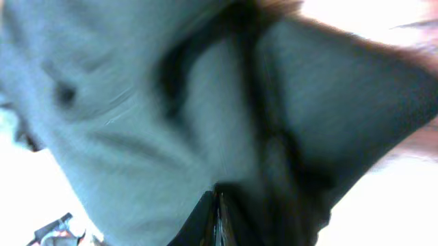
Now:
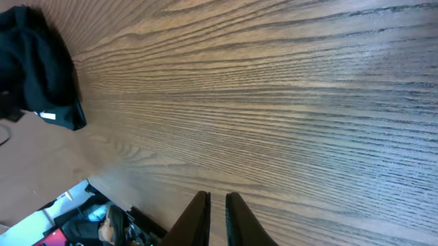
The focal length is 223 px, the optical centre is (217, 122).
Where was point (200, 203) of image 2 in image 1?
on the gripper
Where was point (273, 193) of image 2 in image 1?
out of view
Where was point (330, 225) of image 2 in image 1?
out of view
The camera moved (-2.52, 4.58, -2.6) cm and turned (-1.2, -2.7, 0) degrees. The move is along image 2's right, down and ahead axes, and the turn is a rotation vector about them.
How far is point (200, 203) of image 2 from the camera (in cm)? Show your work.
In image 1: it moves with the camera, so can't triangulate
Estimated depth: about 7.7 cm
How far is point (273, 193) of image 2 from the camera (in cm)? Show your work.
In image 1: out of view, so can't triangulate
Estimated depth: about 19.7 cm
